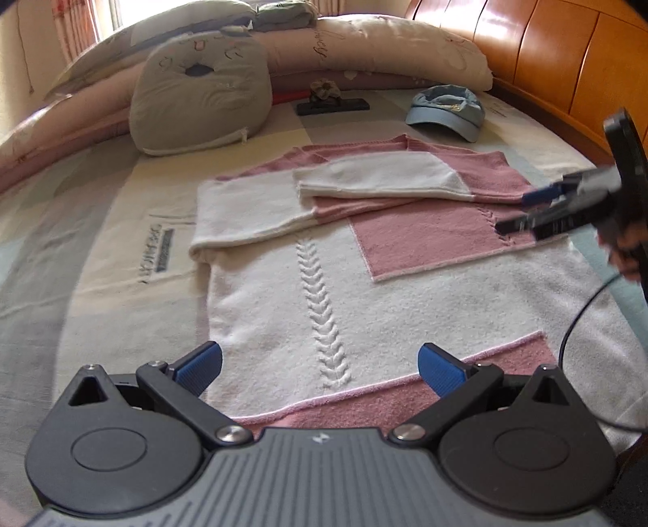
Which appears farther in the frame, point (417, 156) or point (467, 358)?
point (417, 156)

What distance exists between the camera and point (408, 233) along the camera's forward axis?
12.38 inches

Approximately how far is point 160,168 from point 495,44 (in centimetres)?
115.6

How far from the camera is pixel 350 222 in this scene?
33.4 centimetres

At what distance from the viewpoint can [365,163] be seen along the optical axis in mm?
394

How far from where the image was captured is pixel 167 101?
47.4 cm

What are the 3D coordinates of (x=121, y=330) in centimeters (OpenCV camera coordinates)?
(-19.7, 5.7, 24.8)

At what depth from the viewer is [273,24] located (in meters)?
0.583

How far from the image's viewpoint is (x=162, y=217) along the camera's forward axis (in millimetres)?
369

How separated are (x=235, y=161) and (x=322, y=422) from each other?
42.0cm

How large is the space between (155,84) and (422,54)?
2.295 ft

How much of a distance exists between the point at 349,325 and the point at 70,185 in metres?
0.681

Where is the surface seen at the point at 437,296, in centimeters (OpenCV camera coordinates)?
(10.6, 2.1, 25.9)

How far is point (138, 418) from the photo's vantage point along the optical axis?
5.8cm

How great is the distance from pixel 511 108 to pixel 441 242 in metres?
0.792

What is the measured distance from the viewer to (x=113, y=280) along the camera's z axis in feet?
0.962

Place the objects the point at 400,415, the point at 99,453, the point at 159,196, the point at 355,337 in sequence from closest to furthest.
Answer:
the point at 99,453 < the point at 400,415 < the point at 355,337 < the point at 159,196

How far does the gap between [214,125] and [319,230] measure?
33.5 centimetres

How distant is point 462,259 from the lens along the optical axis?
286mm

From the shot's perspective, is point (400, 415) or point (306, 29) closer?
point (400, 415)

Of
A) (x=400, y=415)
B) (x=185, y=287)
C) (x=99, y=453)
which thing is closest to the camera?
(x=99, y=453)

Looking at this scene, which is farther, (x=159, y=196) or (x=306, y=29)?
(x=306, y=29)

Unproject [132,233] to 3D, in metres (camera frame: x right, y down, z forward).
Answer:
(-0.254, -0.054, 0.349)
